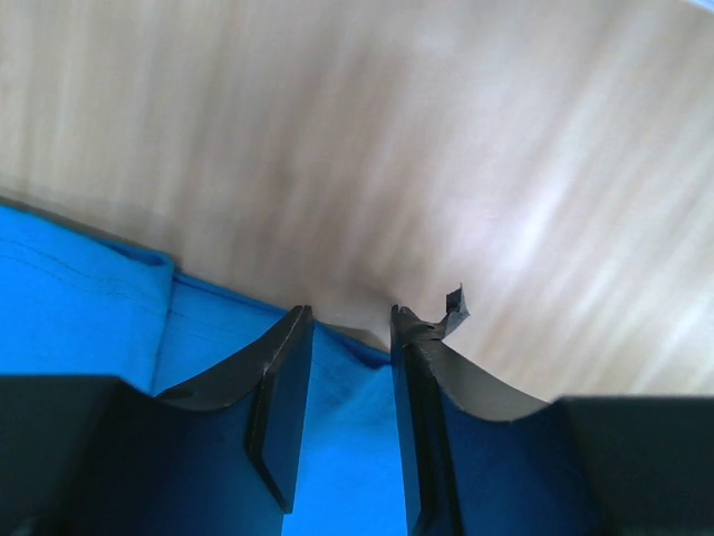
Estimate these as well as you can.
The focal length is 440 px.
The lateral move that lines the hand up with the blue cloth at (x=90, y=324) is 9.1 centimeters to the left.
